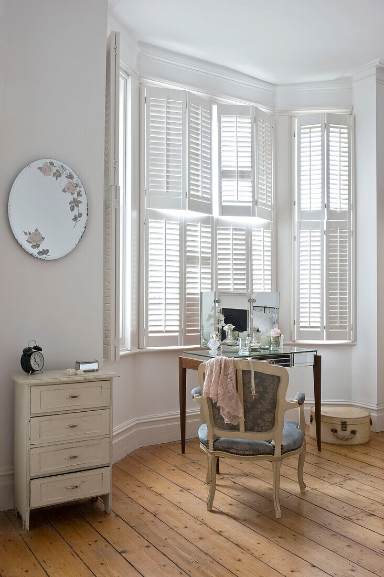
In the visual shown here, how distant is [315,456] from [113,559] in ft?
6.88

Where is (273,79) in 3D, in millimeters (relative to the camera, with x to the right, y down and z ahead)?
(801, -2067, 4926)

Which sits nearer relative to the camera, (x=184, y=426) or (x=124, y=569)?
(x=124, y=569)

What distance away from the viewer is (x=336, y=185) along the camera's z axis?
4.91 m

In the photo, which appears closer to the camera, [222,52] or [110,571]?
[110,571]

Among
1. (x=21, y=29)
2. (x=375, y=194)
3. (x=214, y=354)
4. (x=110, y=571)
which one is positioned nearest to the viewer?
(x=110, y=571)

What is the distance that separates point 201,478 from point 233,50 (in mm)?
3522

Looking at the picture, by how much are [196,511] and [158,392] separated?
4.93ft

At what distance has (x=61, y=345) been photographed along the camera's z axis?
3109 millimetres

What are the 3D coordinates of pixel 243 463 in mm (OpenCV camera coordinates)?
(389, 1316, 3746)

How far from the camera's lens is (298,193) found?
196 inches

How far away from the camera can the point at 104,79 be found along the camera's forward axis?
3.28 meters

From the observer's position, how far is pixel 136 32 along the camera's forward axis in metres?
4.02

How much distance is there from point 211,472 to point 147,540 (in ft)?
1.69

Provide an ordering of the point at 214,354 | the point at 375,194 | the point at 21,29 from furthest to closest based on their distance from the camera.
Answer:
the point at 375,194 > the point at 214,354 > the point at 21,29

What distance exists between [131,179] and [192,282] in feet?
3.45

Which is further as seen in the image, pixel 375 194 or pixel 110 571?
pixel 375 194

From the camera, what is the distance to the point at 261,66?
466 cm

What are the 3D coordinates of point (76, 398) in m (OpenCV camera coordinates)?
(-0.64, 0.61, 2.78)

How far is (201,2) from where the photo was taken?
3.61 m

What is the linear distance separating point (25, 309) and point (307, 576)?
206 cm

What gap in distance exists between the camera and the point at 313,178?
4934 millimetres

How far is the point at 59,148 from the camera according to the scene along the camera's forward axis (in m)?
3.12
